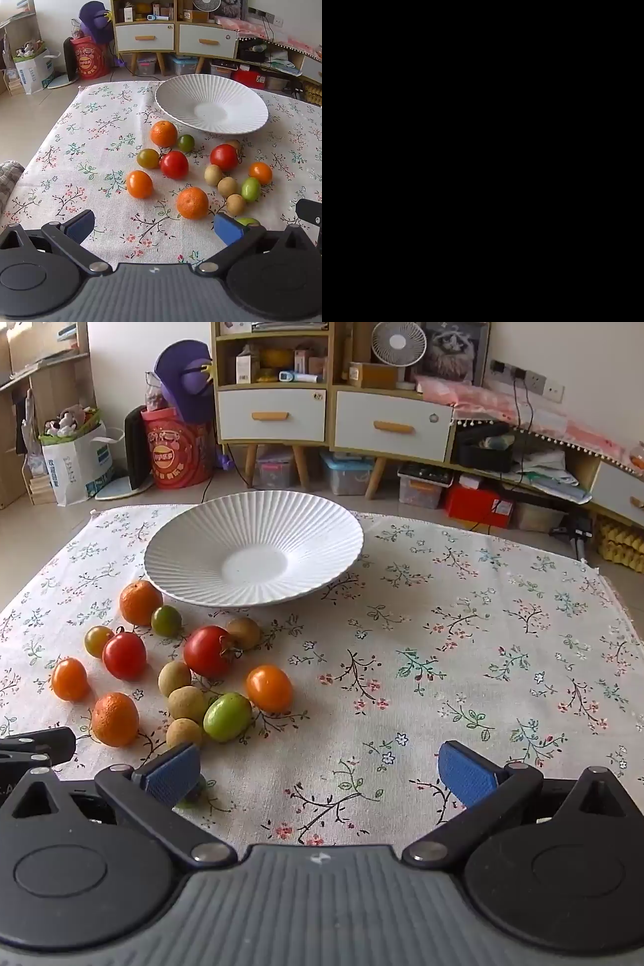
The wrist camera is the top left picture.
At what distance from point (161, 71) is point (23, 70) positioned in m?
1.065

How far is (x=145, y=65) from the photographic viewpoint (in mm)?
1146

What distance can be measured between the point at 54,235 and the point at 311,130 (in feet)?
1.649

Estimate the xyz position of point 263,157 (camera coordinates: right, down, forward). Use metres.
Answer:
(0.165, -0.007, 0.268)

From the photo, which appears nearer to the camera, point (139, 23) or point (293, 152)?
point (293, 152)

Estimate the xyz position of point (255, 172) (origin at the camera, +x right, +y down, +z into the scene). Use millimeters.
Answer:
(127, 14, 228)

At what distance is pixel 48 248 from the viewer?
79mm

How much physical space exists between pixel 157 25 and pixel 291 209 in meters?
1.123

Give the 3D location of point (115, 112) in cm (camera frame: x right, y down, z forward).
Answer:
(-9.0, -9.6, 35.5)

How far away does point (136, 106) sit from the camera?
36.4 centimetres

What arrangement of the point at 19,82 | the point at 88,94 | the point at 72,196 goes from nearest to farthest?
the point at 72,196, the point at 88,94, the point at 19,82

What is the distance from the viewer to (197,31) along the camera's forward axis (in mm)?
903

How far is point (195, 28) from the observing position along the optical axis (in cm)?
88.5

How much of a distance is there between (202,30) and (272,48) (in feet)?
1.639

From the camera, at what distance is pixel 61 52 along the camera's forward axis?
3.874 feet

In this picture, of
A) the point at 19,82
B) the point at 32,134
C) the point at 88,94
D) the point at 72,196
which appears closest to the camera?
the point at 72,196

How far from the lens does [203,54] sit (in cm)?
102.0

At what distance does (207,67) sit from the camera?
3.789ft

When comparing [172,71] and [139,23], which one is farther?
[172,71]

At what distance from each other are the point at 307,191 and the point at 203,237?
7.78 inches

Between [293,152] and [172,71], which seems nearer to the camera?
[293,152]

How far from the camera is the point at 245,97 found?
0.336 meters

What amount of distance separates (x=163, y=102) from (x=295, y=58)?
1.307 meters
